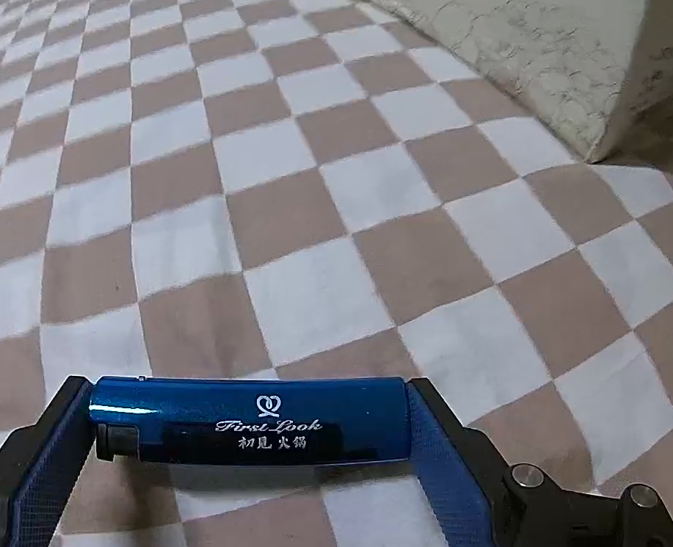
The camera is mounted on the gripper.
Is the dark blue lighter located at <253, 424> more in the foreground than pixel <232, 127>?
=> Yes
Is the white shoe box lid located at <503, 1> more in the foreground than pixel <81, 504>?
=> No
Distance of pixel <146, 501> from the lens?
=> 10.0 centimeters
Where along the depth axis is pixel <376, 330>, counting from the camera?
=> 12.8 centimeters
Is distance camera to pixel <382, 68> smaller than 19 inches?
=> Yes
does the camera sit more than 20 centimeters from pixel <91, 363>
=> No
